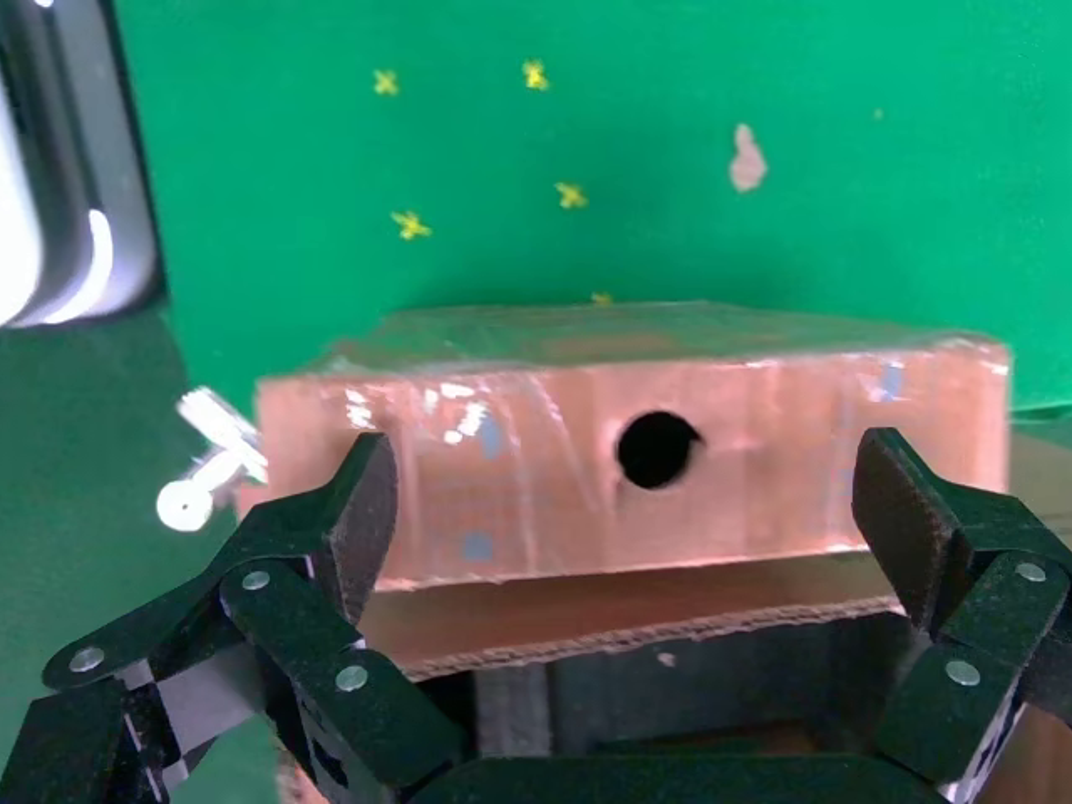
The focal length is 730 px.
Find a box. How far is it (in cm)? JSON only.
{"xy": [573, 473], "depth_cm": 16.1}
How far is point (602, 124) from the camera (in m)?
0.36
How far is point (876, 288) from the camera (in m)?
0.39
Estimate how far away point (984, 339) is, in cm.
17.0
